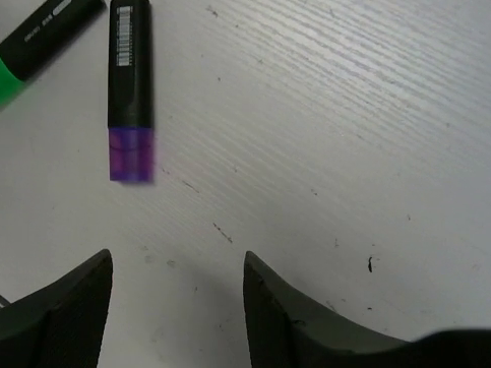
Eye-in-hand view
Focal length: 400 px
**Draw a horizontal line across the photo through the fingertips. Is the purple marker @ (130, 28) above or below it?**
Above.

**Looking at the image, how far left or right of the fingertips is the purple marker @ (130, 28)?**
Left by 0.030 m.

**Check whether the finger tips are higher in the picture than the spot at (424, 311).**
Yes.

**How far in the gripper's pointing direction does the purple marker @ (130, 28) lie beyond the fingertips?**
0.141 m.

